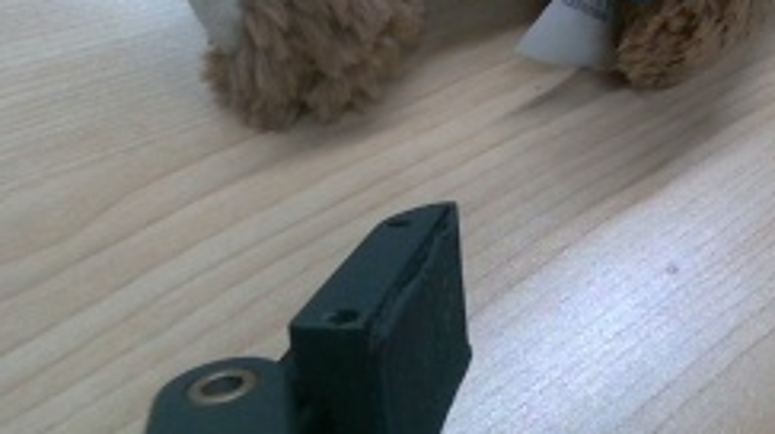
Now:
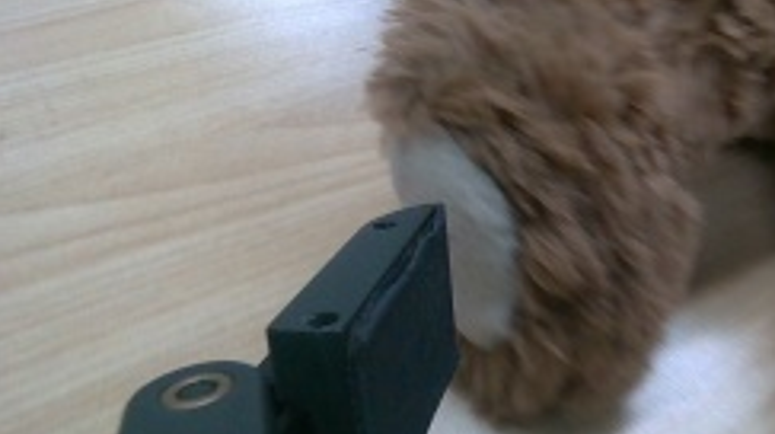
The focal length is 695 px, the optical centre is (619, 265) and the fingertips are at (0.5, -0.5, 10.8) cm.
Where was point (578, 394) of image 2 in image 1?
[320, 87]
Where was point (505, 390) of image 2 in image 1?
[250, 76]
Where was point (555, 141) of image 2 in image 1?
out of view
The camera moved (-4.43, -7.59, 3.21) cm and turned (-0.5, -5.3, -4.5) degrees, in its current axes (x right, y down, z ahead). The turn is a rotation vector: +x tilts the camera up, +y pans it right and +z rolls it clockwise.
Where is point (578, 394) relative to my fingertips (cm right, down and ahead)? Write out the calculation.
Same point in image 1: (320, 87)
Lens distortion: small
Without the rotation = (320, 87) rotated by (0.5, 5.3, 4.5) degrees = (407, 67)
Parallax in y = 67 - 394 = -327 px
Pixels from centre = 67 - 265 = -198 px
Depth = (focal length * move down - pixels from centre * move ahead) / parallax = (695 * (-7.59) - (-198) * 3.21) / (-327) = (-5275.05 - (-635.58)) / (-327) = -4639.47 / (-327) = 14.2 cm
Right of the camera = (x - centre x) * depth / focal length = (578 - 619) * 14.2 / 695 = -0.8 cm
Down from the camera = (y - centre y) * depth / focal length = (394 - 265) * 14.2 / 695 = 2.6 cm
From the fingertips = (right, down, depth) - fingertips = (-0.8, 2.6, 14.2) - (0.5, -0.5, 10.8) = (-1.3, 3.1, 3.4) cm
Between the fingers? no
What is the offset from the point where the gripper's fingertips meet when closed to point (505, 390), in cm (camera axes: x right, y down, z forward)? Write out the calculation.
Same point in image 1: (250, 76)
Lens distortion: small
Without the rotation = (250, 76) rotated by (0.5, 5.3, 4.5) degrees = (343, 53)
Parallax in y = 53 - 390 = -337 px
Pixels from centre = 53 - 265 = -212 px
Depth = (focal length * move down - pixels from centre * move ahead) / parallax = (695 * (-7.59) - (-212) * 3.21) / (-337) = (-5275.05 - (-680.52)) / (-337) = -4594.53 / (-337) = 13.6 cm
Right of the camera = (x - centre x) * depth / focal length = (505 - 619) * 13.6 / 695 = -2.2 cm
Down from the camera = (y - centre y) * depth / focal length = (390 - 265) * 13.6 / 695 = 2.4 cm
From the fingertips = (right, down, depth) - fingertips = (-2.2, 2.4, 13.6) - (0.5, -0.5, 10.8) = (-2.7, 2.9, 2.8) cm
Between the fingers? no
